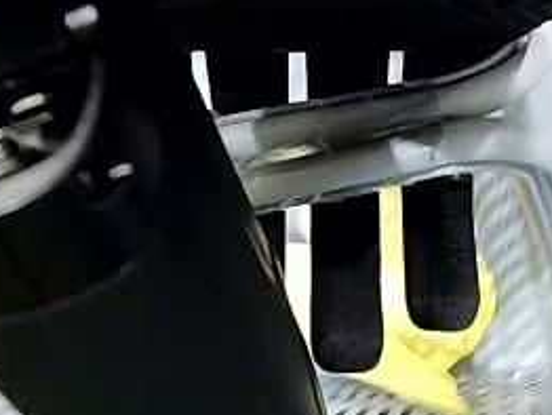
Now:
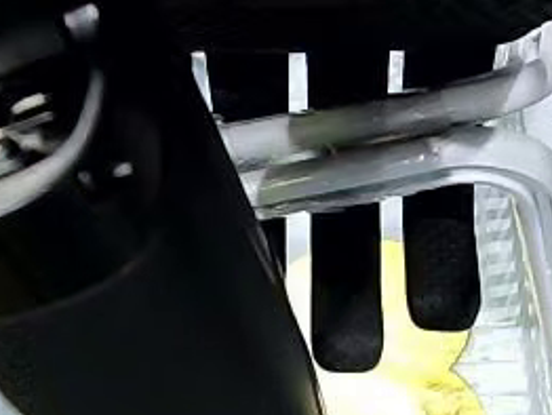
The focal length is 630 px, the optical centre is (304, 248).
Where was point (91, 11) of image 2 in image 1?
on the gripper
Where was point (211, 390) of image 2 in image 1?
on the gripper
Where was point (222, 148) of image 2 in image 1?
on the gripper
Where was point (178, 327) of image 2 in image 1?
on the gripper
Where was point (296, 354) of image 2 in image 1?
on the gripper
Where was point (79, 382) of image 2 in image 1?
on the gripper
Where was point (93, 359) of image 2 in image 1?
on the gripper
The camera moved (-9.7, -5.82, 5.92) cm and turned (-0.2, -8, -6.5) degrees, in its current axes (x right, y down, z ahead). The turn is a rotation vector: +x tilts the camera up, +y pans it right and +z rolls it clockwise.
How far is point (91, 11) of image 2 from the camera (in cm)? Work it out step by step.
In image 1: it moves with the camera, so can't triangulate
Depth ≈ 5.3 cm
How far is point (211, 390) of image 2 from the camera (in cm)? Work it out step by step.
In image 1: it moves with the camera, so can't triangulate
Depth ≈ 6.9 cm
